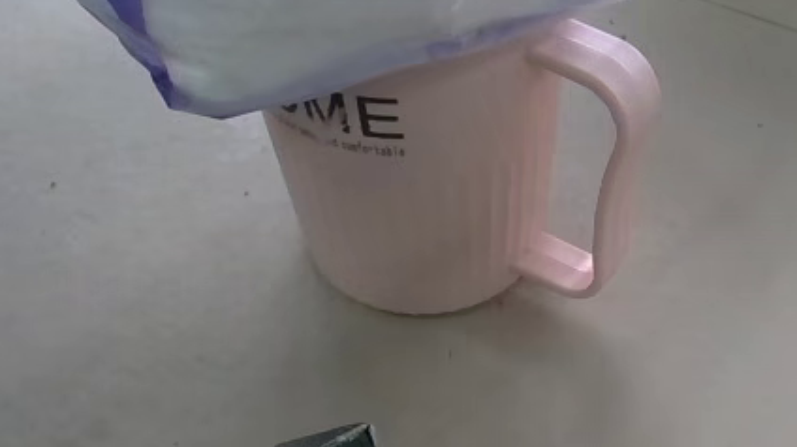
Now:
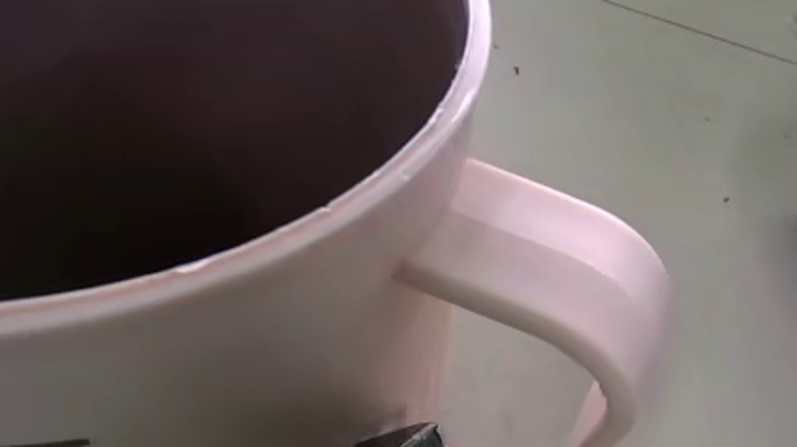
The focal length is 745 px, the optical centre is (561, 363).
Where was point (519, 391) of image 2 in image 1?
[582, 213]
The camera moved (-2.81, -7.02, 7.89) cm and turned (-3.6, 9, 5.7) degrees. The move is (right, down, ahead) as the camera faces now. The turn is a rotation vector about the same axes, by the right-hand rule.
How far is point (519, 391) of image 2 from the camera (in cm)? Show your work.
Same point in image 1: (582, 213)
Lens distortion: small
Corrected for the turn = (582, 213) rotated by (3.6, -9, -5.7) degrees = (446, 166)
Parallax in y = 166 - 391 = -225 px
Pixels from centre = 166 - 363 = -197 px
Depth = (focal length * move down - pixels from centre * move ahead) / parallax = (745 * (-7.02) - (-197) * 7.89) / (-225) = (-5229.9 - (-1554.33)) / (-225) = -3675.57 / (-225) = 16.3 cm
